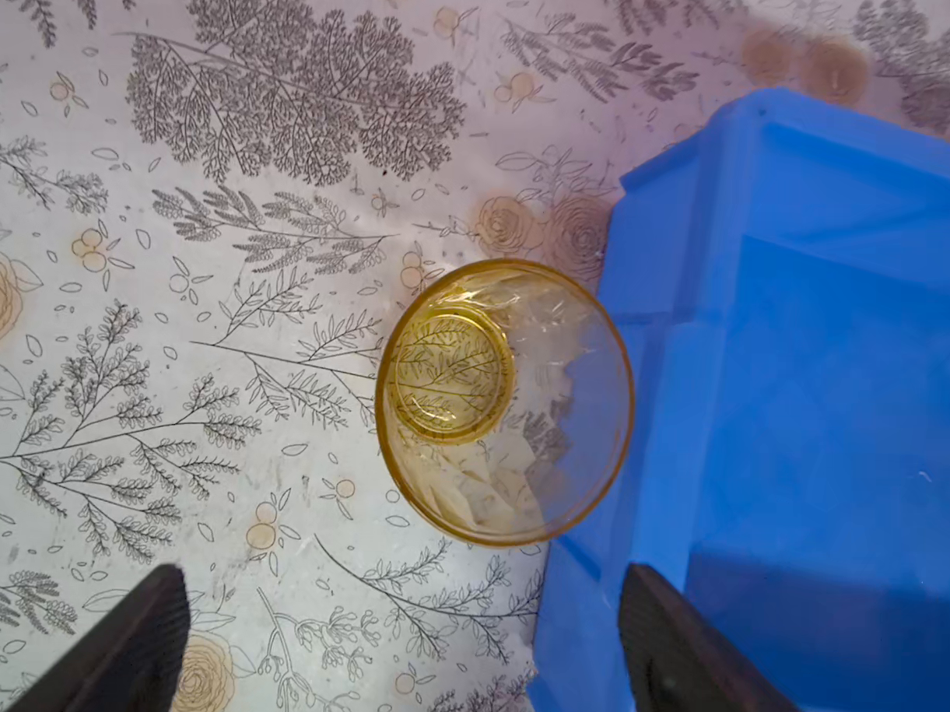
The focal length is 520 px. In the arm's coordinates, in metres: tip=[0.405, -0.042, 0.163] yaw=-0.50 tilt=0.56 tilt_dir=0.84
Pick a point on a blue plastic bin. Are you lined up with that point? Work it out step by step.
Blue plastic bin: at (845, 270)
Going straight down, the gripper lands at: (354, 438)
Offset right in the picture: about 0.258 m
Offset up in the picture: about 0.076 m
Picture right, in the arm's axes = (cos(yaw), sin(yaw)) = (cos(-0.50), sin(-0.50)) = (0.878, -0.479)
Picture up, in the arm's axes = (-sin(yaw), cos(yaw)) = (0.479, 0.878)
Move = offset right * picture right + offset up * picture up = 0.258 * (0.878, -0.479) + 0.076 * (0.479, 0.878) = (0.263, -0.057) m
Goal = tip + move = (0.405, -0.042) + (0.263, -0.057) = (0.668, -0.099) m
Distance to move = sqrt(0.263^2 + (-0.057)^2) = 0.269 m
Lined up (within 0.02 m)? 0.269 >= 0.02, so no
